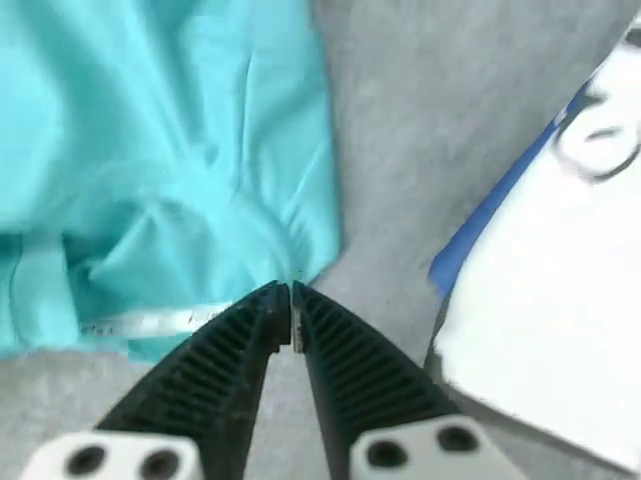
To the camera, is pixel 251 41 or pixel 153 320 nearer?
pixel 251 41

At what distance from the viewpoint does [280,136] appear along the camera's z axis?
169 millimetres

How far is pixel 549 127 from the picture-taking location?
165 millimetres

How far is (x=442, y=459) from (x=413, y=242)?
0.130 metres

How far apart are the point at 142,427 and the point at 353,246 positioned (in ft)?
0.421

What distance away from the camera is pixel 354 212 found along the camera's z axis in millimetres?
192

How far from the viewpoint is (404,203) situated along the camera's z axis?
0.191 meters

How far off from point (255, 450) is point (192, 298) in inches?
3.75

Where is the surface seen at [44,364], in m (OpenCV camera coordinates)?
(-0.126, 0.061, 0.214)

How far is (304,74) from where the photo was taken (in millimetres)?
164

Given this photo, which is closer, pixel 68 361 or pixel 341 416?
pixel 341 416

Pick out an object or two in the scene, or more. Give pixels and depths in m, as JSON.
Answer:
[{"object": "teal shirt", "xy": [179, 150], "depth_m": 0.171}, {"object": "white shirt", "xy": [551, 310], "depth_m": 0.153}]

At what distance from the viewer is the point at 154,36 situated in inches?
6.15

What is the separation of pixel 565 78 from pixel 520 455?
0.185 m

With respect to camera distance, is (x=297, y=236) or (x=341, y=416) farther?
(x=297, y=236)

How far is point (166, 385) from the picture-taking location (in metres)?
0.092

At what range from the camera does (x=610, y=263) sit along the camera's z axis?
0.151 metres

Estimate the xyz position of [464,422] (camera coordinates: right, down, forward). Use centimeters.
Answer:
(2.6, 3.3, 8.0)
